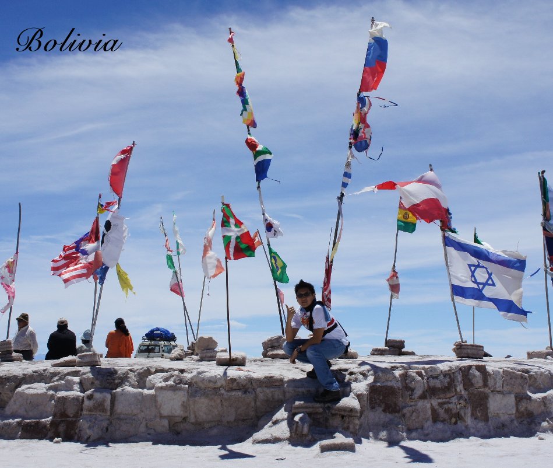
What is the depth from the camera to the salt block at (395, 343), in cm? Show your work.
Edges: (386, 343), (405, 344)
Physical size across the view ≈ 32.2 cm
Size in the image = √((405 - 386)² + (344 - 343)²) = 19 px
Focal length ≈ 630 px
Depth = focal length × physical size / size in the image = 630 × 32.2 / 19 = 1067.7 cm
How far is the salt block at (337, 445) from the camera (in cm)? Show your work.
Edges: (318, 445), (355, 444)
Physical size across the view ≈ 36.9 cm
Size in the image = √((355 - 318)² + (445 - 444)²) = 37 px
Depth = focal length × physical size / size in the image = 630 × 36.9 / 37 = 628.3 cm
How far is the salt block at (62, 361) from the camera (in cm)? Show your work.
Edges: (51, 362), (76, 361)
Physical size across the view ≈ 34.8 cm
Size in the image = √((76 - 51)² + (362 - 361)²) = 25 px
Depth = focal length × physical size / size in the image = 630 × 34.8 / 25 = 877.0 cm
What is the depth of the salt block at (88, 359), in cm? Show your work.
Edges: (76, 359), (101, 359)
Physical size across the view ≈ 33.5 cm
Size in the image = 101 - 76 = 25 px
Depth = focal length × physical size / size in the image = 630 × 33.5 / 25 = 844.2 cm
